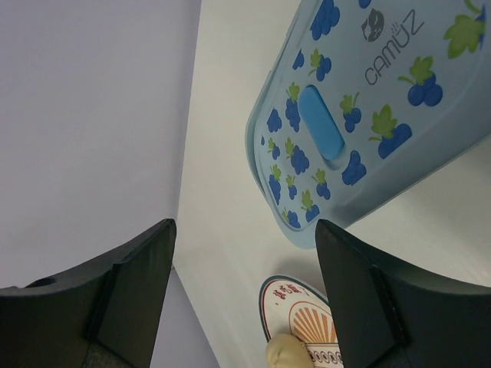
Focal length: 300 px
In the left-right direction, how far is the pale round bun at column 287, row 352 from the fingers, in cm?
right: 4.4 cm
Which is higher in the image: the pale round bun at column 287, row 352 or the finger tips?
the finger tips
